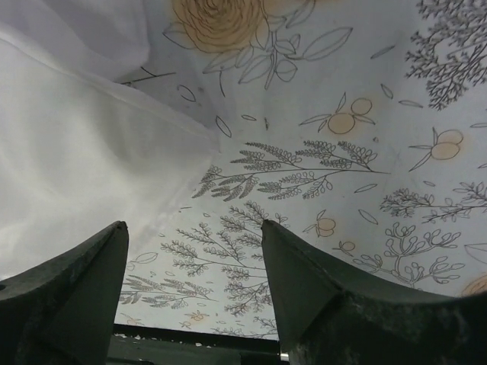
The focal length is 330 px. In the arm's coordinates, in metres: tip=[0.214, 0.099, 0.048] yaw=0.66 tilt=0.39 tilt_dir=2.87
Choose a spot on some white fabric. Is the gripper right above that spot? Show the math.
White fabric: pixel (27, 152)
Going straight down, the gripper lands at: (213, 179)
Offset right in the picture ≈ -0.108 m
Offset up in the picture ≈ 0.011 m
Picture right, in the arm's axes = (cos(yaw), sin(yaw)) = (cos(0.66), sin(0.66)) = (0.790, 0.613)
Picture up, in the arm's axes = (-sin(yaw), cos(yaw)) = (-0.613, 0.790)
Move = offset right × picture right + offset up × picture up = -0.108 × (0.790, 0.613) + 0.011 × (-0.613, 0.790) = (-0.092, -0.058) m
New position = tip + move = (0.214, 0.099) + (-0.092, -0.058) = (0.122, 0.041) m
Distance to move = √((-0.092)² + (-0.058)²) = 0.109 m
Lined up (within 0.02 m)? 0.109 ≥ 0.02, so no
